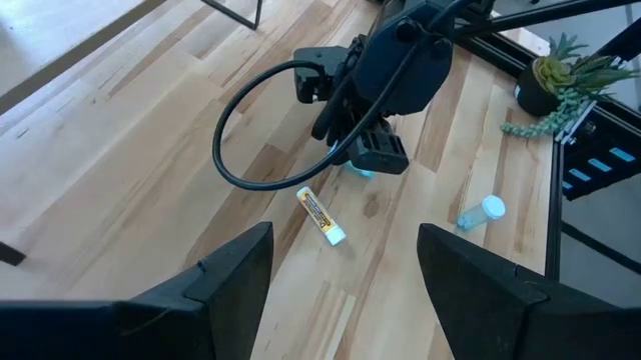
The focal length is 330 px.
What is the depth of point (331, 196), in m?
0.395
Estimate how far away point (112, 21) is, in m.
0.242
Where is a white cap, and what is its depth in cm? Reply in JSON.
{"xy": [493, 203], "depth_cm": 37.8}
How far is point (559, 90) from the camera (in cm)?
51.8
